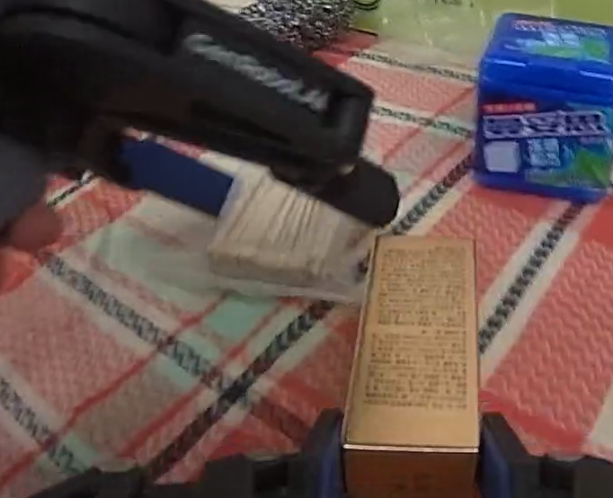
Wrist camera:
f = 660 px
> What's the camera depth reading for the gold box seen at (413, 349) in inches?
Approximately 5.6 inches
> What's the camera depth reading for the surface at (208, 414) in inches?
Approximately 7.4 inches
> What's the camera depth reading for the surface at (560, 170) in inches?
Approximately 9.3 inches
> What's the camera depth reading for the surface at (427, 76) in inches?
Approximately 13.4 inches
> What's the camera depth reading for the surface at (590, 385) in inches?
Approximately 6.9 inches
